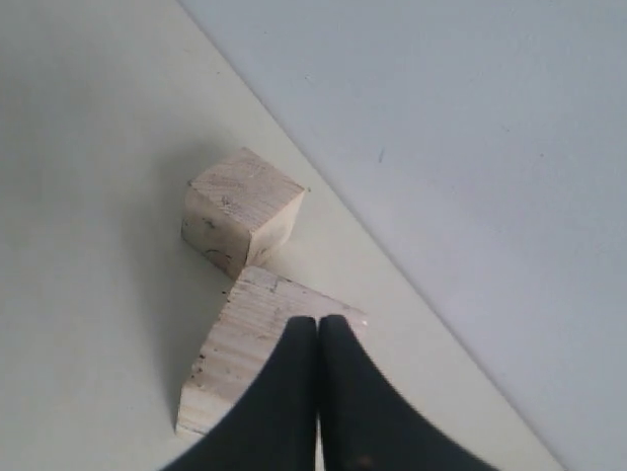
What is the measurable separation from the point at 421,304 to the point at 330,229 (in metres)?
0.06

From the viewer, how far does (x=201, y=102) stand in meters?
0.31

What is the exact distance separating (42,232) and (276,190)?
4.23 inches

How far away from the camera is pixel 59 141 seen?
26.4cm

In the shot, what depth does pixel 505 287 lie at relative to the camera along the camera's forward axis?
21.2 centimetres

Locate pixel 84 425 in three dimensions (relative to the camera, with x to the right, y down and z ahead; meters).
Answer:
(-0.082, 0.068, 0.182)

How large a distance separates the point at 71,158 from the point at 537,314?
9.18 inches

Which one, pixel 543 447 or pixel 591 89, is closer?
pixel 591 89

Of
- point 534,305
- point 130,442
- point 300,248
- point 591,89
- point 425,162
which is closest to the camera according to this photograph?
point 591,89

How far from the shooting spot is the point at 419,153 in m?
0.23

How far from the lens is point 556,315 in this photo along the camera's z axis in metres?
0.20

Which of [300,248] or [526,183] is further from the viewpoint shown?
[300,248]

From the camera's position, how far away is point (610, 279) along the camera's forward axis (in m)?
0.17

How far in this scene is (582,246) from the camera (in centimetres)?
17.8

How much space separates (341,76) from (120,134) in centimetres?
12.8

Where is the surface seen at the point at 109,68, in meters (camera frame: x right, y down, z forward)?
(-0.128, -0.105, 0.312)

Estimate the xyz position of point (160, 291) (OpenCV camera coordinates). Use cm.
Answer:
(-6.8, 2.5, 22.3)

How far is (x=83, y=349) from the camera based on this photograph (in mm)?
199

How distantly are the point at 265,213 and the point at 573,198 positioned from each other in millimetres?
118

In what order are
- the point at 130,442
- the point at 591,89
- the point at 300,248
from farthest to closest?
1. the point at 300,248
2. the point at 130,442
3. the point at 591,89

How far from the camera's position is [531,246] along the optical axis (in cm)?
19.5

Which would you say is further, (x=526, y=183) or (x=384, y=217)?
(x=384, y=217)
